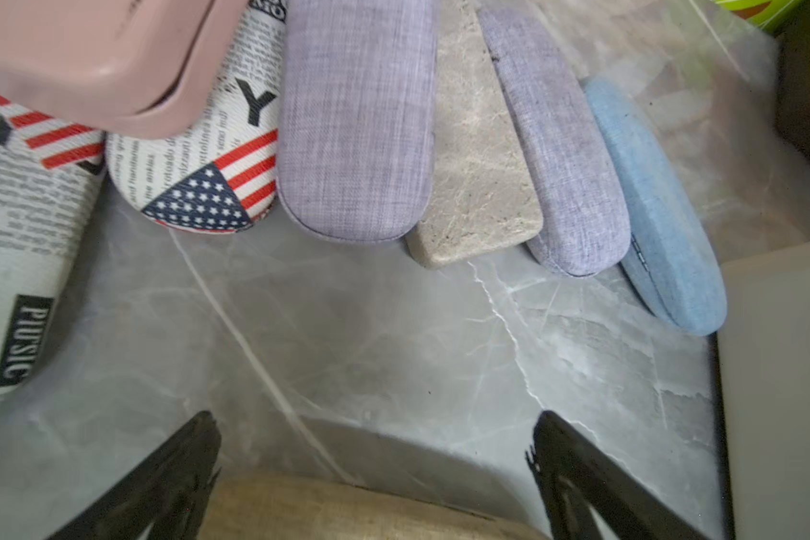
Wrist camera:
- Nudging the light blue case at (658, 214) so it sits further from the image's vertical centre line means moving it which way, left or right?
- right
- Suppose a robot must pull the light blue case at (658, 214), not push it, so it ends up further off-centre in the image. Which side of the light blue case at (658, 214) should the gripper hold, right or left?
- right
